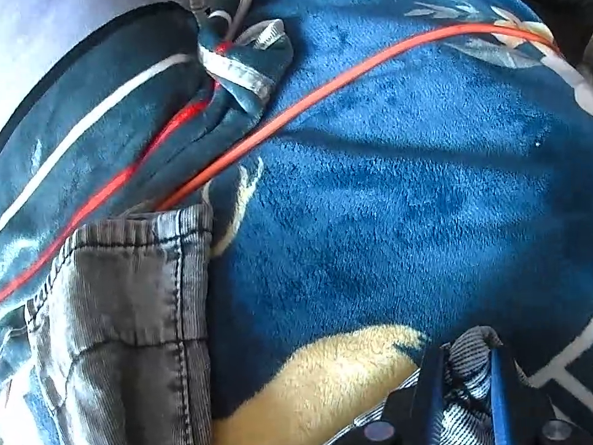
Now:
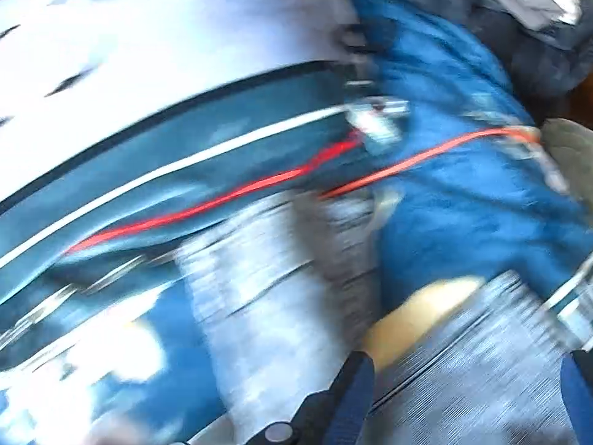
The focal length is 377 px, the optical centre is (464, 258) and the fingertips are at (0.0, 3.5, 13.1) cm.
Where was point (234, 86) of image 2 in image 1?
[36, 93]
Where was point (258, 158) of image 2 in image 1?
[74, 175]
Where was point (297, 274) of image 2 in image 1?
[76, 367]
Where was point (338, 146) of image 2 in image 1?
[179, 116]
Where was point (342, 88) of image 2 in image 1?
[186, 30]
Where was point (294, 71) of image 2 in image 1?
[96, 37]
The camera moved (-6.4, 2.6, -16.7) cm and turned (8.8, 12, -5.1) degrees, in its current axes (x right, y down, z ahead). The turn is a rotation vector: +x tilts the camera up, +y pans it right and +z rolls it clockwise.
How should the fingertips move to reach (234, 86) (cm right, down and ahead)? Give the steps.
Match in image 1: (36, 93)
Lens distortion: too large to triangulate
Depth: about 20.6 cm
Right of the camera: about -16.0 cm
Down from the camera: about -12.0 cm
Offset = (right, down, depth) - fingertips = (-16.0, -12.0, 20.6) - (0.0, 3.5, 13.1) = (-16.0, -15.5, 7.5) cm
Between the fingers? no
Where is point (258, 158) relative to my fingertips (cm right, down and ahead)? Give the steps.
Match in image 1: (74, 175)
Lens distortion: too large to triangulate
Depth: about 23.2 cm
Right of the camera: about -14.6 cm
Down from the camera: about -7.1 cm
Offset = (right, down, depth) - fingertips = (-14.6, -7.1, 23.2) - (0.0, 3.5, 13.1) = (-14.6, -10.6, 10.1) cm
Between the fingers? no
